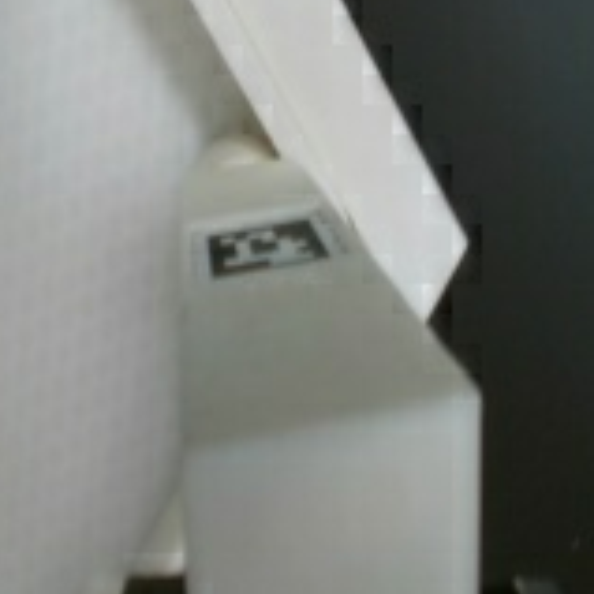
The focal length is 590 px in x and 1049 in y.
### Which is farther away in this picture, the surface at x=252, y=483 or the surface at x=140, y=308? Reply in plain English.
Probably the surface at x=140, y=308.

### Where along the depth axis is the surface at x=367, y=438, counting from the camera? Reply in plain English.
About 62 mm from the camera.

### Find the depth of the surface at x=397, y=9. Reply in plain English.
Maybe 184 mm.

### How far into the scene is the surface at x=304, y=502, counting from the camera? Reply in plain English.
62 mm from the camera.

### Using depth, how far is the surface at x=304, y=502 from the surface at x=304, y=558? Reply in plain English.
approx 4 mm

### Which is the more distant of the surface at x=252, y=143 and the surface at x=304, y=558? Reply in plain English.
I think the surface at x=252, y=143.

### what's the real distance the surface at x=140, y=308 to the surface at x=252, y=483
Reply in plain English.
Estimated: 131 mm.

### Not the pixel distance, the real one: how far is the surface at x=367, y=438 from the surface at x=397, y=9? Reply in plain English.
Estimated: 138 mm.

